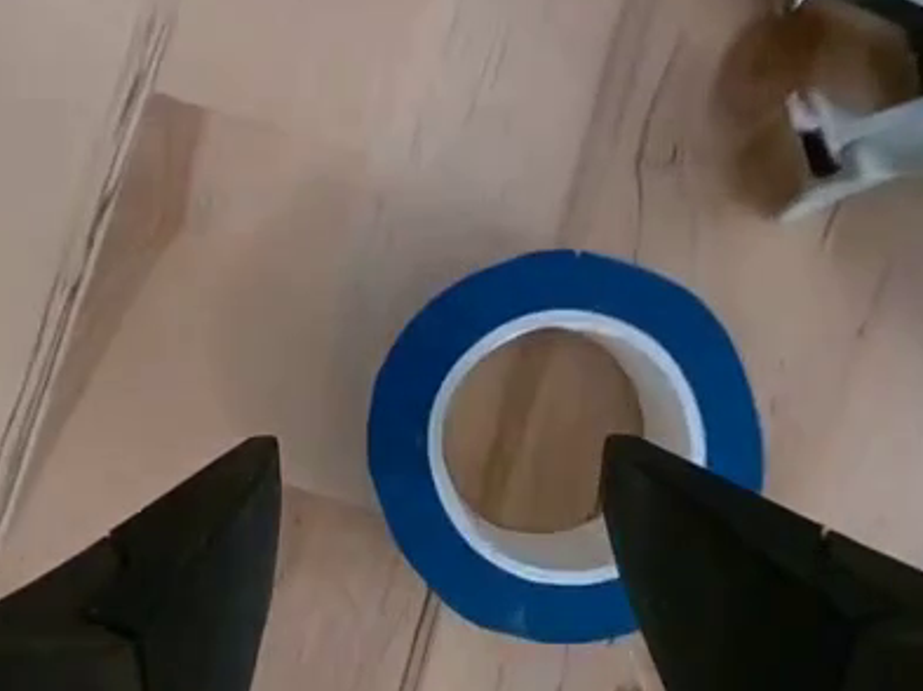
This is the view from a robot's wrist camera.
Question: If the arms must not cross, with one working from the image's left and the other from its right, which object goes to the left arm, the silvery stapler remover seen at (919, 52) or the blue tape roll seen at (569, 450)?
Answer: the blue tape roll

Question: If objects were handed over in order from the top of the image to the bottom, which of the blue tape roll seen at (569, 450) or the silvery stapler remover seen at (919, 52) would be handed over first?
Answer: the silvery stapler remover

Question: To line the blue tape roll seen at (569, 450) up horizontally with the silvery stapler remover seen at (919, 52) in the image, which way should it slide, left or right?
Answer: right

